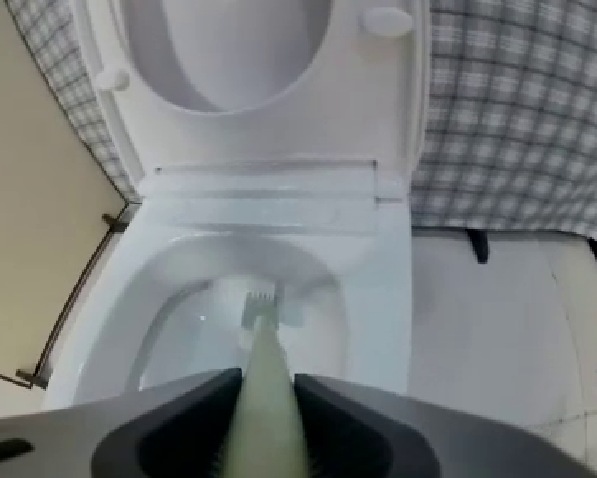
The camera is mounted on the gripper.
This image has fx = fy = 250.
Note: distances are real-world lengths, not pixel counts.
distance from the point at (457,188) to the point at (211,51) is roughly 64 cm
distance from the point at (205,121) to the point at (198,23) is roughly 12 cm
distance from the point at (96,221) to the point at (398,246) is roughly 112 cm
